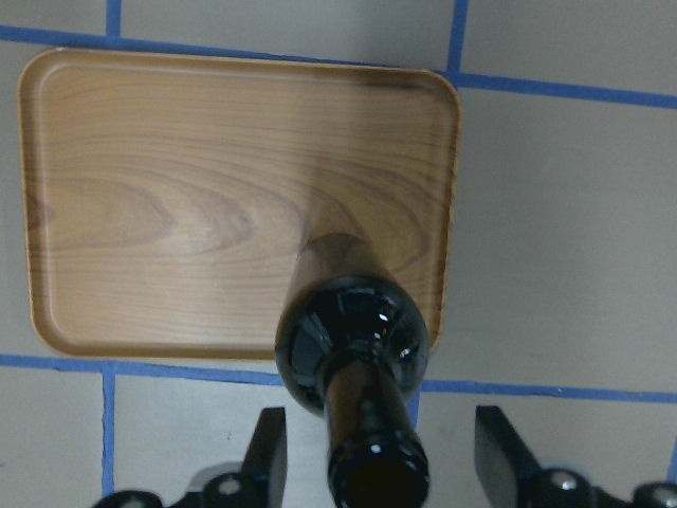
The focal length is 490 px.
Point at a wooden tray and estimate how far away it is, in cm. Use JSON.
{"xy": [182, 175], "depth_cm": 35.9}
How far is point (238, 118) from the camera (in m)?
0.35
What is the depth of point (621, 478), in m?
0.43
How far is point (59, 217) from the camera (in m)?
0.36
